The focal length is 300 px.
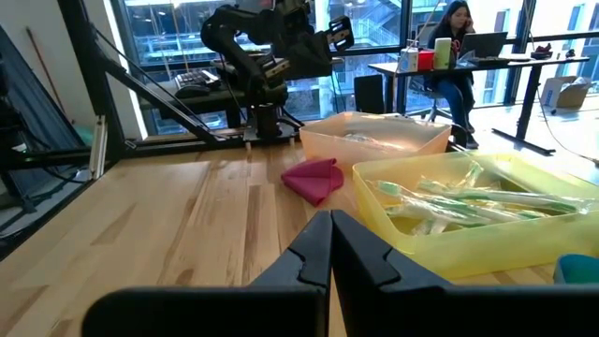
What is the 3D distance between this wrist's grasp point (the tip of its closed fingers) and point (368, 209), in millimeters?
286

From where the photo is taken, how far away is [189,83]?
3.747 ft

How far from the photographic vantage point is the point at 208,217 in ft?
1.496

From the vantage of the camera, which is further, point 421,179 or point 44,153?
point 44,153

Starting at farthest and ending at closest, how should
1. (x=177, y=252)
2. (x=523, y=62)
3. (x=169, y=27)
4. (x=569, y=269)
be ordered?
(x=169, y=27)
(x=523, y=62)
(x=177, y=252)
(x=569, y=269)

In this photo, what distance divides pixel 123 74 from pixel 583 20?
557.0cm

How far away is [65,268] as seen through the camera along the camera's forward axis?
0.366 m

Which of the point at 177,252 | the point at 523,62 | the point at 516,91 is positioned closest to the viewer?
the point at 177,252

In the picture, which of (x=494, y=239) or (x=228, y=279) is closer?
(x=494, y=239)

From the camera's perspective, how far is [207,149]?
736 mm

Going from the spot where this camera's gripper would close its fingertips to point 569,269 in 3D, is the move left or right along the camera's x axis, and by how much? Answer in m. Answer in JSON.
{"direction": "right", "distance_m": 0.195}

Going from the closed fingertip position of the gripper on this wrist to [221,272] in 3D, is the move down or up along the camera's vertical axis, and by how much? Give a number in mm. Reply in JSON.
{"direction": "down", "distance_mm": 101}

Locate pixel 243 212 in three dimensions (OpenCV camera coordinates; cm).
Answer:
(-9.4, 6.7, 46.5)

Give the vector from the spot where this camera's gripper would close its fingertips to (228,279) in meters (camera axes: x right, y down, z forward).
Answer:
(-0.095, 0.105, 0.225)

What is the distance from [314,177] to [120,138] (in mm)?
477

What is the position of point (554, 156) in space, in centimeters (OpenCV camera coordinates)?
(228.0, -10.5, 273.7)

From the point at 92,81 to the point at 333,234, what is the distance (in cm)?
74.9

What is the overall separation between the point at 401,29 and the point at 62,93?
3.773m

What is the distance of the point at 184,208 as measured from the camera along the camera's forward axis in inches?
19.03

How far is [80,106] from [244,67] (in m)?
3.199

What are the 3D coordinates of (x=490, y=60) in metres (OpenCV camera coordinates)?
(1.612, -0.938, 2.603)

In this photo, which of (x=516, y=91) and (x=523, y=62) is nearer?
(x=523, y=62)

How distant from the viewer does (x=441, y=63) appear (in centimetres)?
250.0

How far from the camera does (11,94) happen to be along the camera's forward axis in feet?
7.771

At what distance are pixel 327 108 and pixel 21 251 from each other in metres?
3.633

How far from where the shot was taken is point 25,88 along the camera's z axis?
2.509 metres

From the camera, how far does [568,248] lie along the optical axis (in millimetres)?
317
